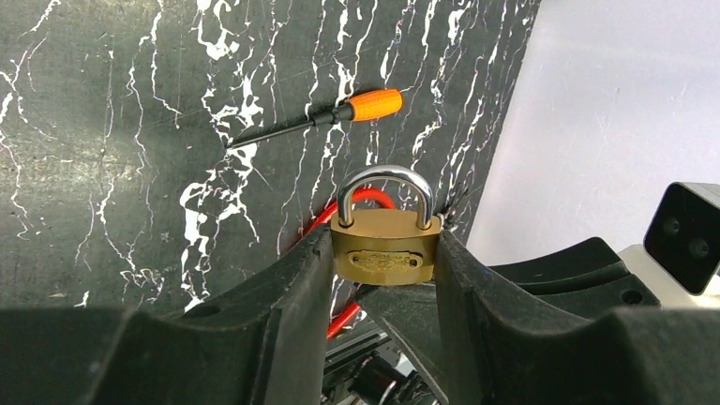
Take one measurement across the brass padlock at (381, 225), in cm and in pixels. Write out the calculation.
Actual size ≈ 3.7 cm
Opposite edges: (330, 225), (440, 225)
Size in pixels = 440 − 330 = 110 px
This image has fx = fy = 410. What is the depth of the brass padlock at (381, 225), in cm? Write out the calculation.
Distance = focal length × actual size ÷ size in pixels = 410 × 3.7 ÷ 110 = 13.8 cm
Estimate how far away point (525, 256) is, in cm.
71.4
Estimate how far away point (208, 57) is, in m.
0.280
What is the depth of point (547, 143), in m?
0.685
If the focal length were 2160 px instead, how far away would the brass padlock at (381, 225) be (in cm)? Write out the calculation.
Distance = focal length × actual size ÷ size in pixels = 2160 × 3.7 ÷ 110 = 72.7 cm
